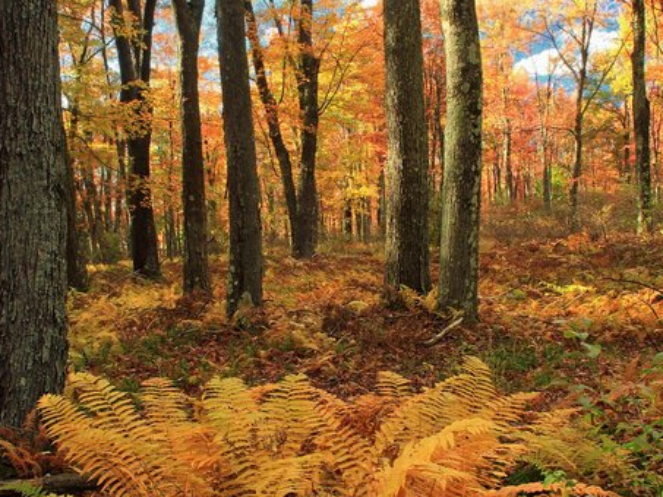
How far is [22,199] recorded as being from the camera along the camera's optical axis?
3.52m

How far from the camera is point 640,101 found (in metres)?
14.8

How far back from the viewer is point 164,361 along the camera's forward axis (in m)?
6.56

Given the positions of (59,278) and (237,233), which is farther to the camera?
(237,233)

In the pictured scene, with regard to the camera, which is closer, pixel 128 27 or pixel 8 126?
pixel 8 126

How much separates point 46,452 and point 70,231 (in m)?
8.92

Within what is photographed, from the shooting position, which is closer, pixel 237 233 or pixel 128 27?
pixel 237 233

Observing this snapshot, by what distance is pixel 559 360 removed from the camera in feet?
19.1

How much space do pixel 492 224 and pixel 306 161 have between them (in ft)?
33.2

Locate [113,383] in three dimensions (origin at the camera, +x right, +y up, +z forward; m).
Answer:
(-2.39, -1.48, 5.73)

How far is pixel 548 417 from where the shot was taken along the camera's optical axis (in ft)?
10.1

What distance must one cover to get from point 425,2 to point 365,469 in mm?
22104

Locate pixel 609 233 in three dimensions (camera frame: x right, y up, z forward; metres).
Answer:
(8.89, 0.49, 16.99)

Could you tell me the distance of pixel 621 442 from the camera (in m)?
3.37

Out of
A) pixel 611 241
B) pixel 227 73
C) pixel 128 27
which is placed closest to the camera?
pixel 227 73

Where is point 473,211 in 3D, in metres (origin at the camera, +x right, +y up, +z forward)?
(1.85, 0.48, 6.91)

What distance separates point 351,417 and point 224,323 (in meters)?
4.67

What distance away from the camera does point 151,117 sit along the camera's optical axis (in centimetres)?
1227

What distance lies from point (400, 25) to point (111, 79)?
21.5 m

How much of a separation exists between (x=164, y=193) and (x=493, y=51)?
20252 mm

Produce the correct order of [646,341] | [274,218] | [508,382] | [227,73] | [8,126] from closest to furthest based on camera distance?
[8,126] → [508,382] → [646,341] → [227,73] → [274,218]

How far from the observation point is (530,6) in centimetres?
2352

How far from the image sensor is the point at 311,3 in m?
16.8
